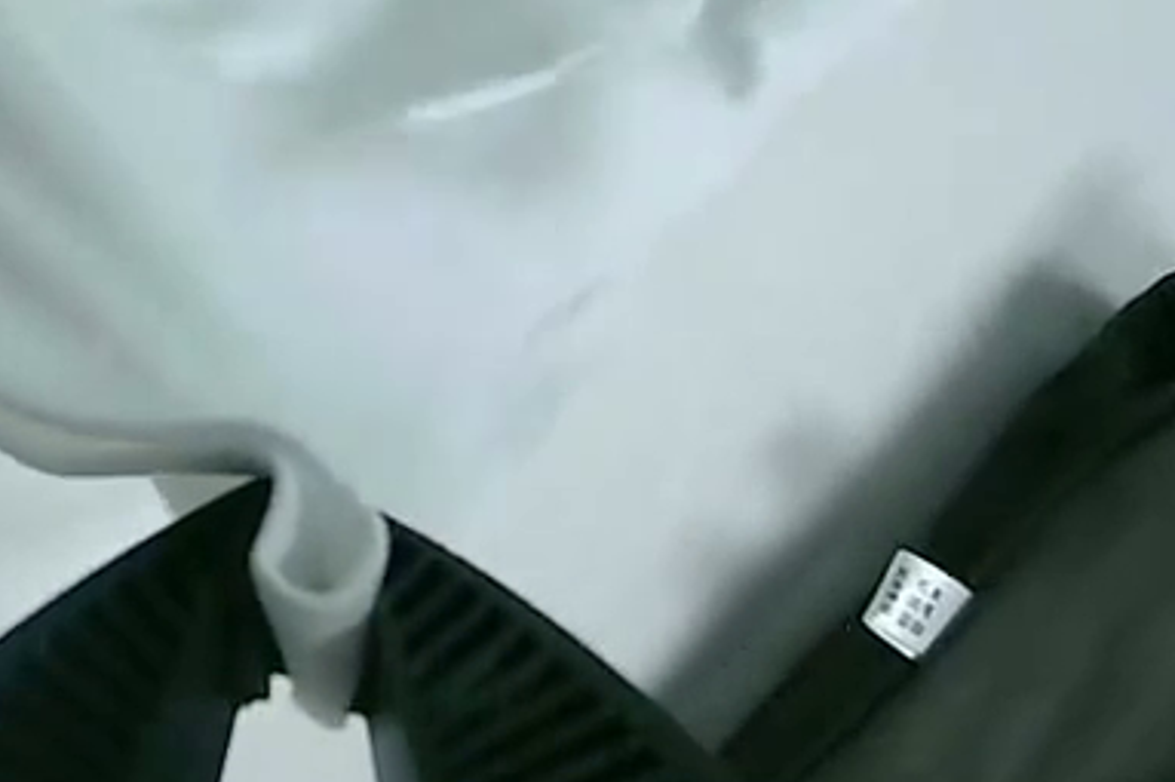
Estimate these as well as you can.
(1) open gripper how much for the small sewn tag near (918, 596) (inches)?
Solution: My estimate is 0.5in.
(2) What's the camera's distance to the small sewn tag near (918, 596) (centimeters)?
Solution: The camera is 22.5cm from the small sewn tag near (918, 596).
